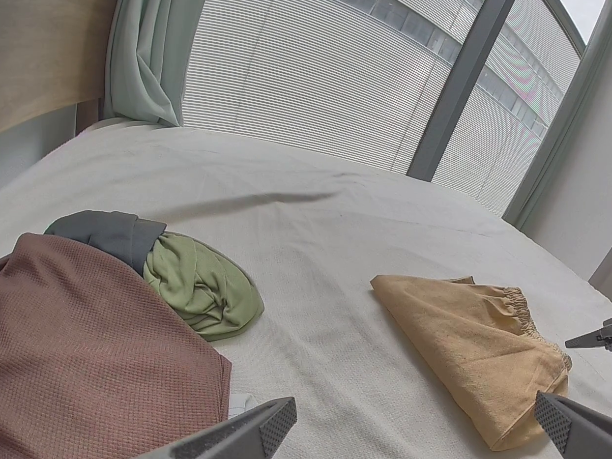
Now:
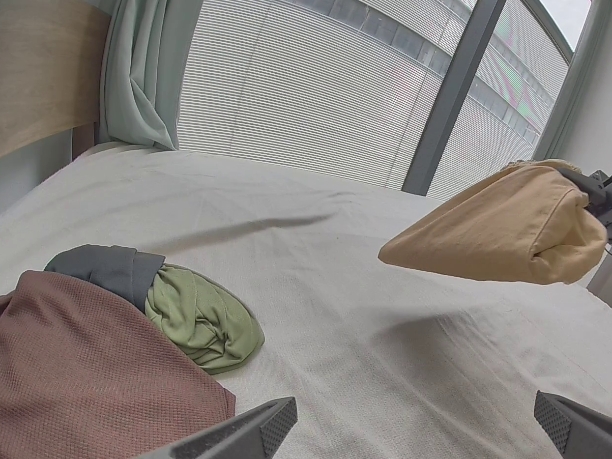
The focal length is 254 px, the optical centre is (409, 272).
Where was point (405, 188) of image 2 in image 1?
[410, 173]
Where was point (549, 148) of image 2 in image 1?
[556, 142]
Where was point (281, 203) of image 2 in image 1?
[285, 180]
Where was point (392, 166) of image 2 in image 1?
[397, 152]
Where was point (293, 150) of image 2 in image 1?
[298, 131]
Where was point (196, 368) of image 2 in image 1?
[192, 334]
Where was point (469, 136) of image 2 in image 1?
[476, 125]
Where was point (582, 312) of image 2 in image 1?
[582, 303]
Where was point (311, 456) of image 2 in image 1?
[306, 427]
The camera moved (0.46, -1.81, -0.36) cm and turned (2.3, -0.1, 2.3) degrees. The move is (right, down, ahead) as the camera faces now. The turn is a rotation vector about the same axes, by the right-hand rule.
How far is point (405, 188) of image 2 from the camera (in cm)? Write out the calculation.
In image 1: (410, 173)
Lens distortion: small
Corrected for the turn = (410, 173) rotated by (-2.3, 0.1, -2.3) degrees = (407, 185)
Parallax in y = 185 − 188 = -3 px, too small to triangulate
Depth ≈ 153.5 cm
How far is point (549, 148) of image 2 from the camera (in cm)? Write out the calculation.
In image 1: (556, 142)
Lens distortion: too large to triangulate
Depth ≈ 173.7 cm
